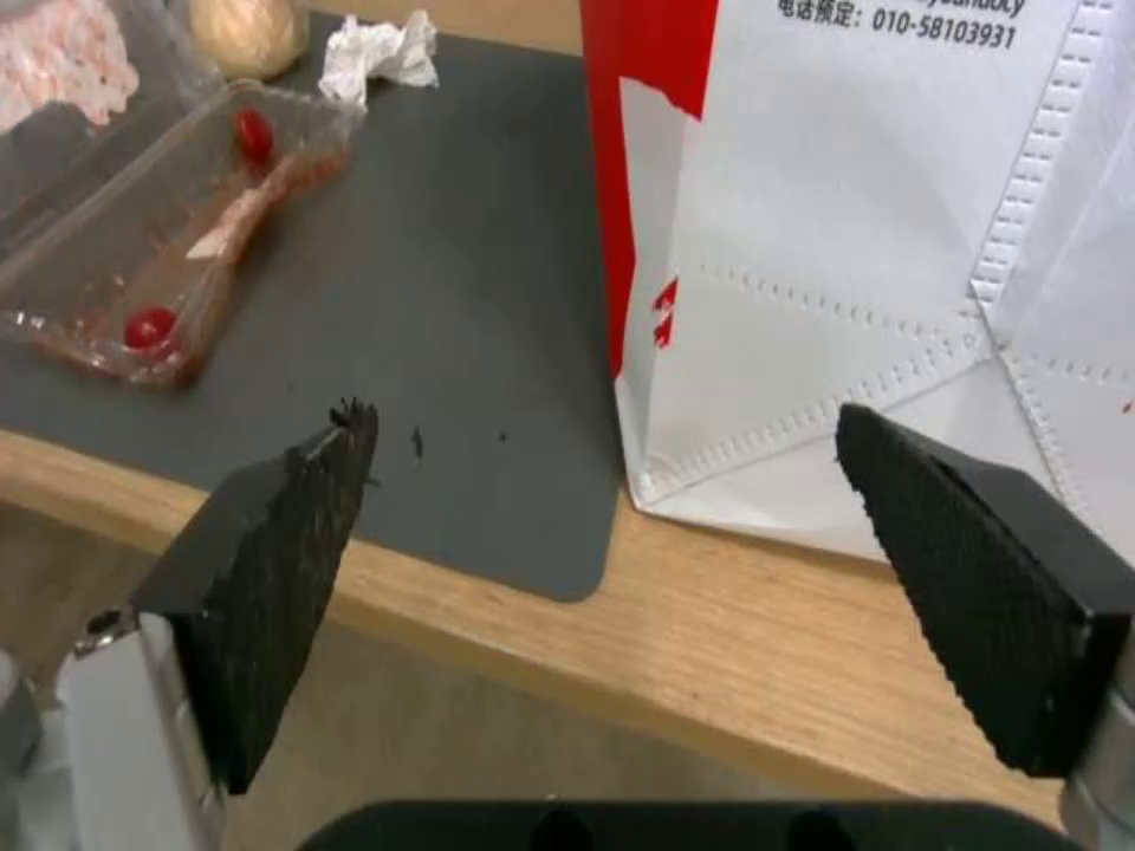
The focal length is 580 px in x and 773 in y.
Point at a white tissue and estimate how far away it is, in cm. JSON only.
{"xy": [364, 51], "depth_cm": 44.4}
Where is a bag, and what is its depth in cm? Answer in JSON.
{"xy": [869, 202], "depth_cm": 17.0}
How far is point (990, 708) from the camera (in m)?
0.084
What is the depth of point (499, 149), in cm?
42.8
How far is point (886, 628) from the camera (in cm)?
23.8
